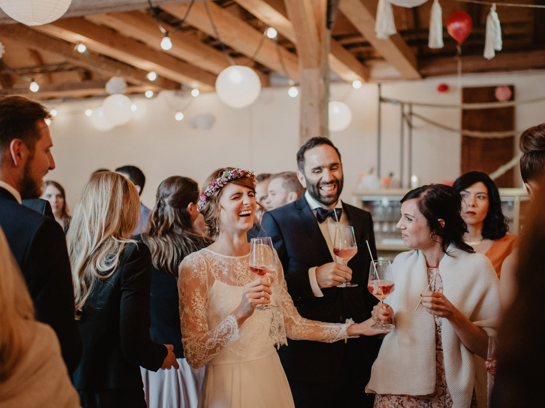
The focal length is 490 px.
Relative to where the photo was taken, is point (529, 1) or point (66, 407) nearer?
point (66, 407)

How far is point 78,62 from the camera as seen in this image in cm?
688

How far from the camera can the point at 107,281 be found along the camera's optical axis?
1.69 meters

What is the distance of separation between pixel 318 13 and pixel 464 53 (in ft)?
11.3

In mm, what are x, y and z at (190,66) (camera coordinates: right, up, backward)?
(-1278, 2137, -7569)

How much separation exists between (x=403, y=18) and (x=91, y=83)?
5221 millimetres

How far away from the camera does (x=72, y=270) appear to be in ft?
5.76

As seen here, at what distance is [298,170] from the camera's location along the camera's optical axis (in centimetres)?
256

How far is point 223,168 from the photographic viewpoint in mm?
1975

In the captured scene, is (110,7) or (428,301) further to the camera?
(110,7)

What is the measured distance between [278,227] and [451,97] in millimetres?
5761

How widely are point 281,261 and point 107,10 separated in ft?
10.9

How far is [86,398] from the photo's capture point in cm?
169

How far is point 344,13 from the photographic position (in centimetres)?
475

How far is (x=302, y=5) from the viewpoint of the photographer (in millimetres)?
4107

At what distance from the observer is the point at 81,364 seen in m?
1.67

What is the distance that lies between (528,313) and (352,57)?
22.0ft

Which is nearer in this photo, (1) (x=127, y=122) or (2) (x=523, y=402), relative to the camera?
(2) (x=523, y=402)

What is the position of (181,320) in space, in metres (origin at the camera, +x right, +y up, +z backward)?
(-0.33, -0.42, -1.77)

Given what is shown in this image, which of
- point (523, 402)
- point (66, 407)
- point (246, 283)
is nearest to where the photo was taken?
point (523, 402)

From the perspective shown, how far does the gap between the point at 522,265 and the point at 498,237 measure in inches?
88.5

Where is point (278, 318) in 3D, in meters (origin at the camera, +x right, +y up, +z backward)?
(0.02, -0.46, -1.95)

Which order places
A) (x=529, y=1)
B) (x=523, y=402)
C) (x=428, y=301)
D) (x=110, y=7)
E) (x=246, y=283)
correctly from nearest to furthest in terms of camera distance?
1. (x=523, y=402)
2. (x=428, y=301)
3. (x=246, y=283)
4. (x=110, y=7)
5. (x=529, y=1)
